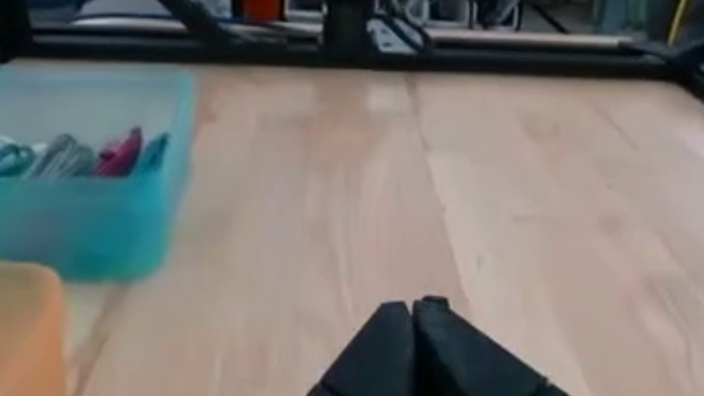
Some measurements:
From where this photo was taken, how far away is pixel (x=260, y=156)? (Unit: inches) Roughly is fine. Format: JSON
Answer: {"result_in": 20}
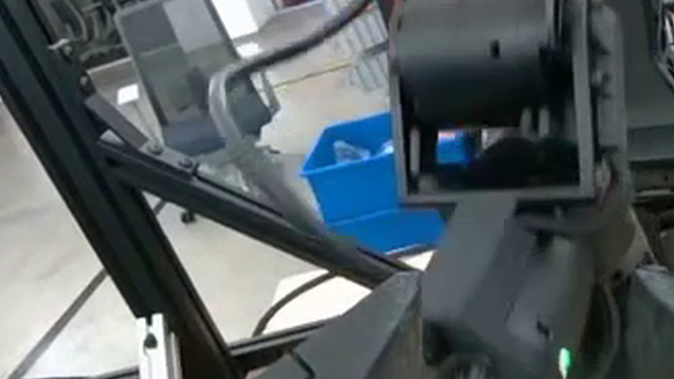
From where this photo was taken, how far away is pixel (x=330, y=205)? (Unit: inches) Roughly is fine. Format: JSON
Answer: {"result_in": 83}
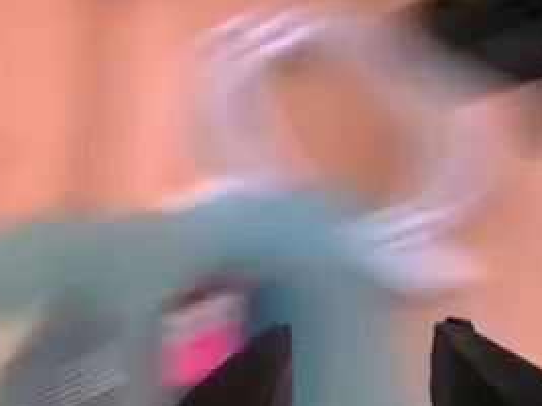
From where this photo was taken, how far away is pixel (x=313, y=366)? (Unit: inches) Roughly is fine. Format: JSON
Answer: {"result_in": 10}
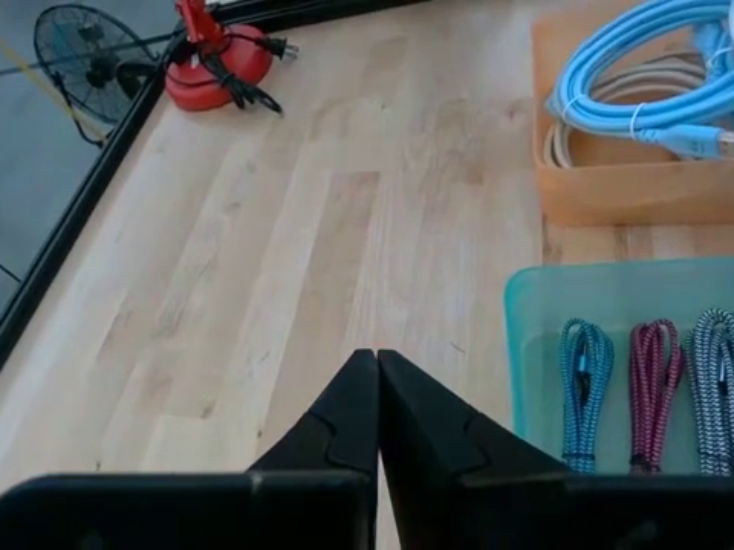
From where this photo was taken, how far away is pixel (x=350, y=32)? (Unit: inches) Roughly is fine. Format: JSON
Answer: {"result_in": 25}
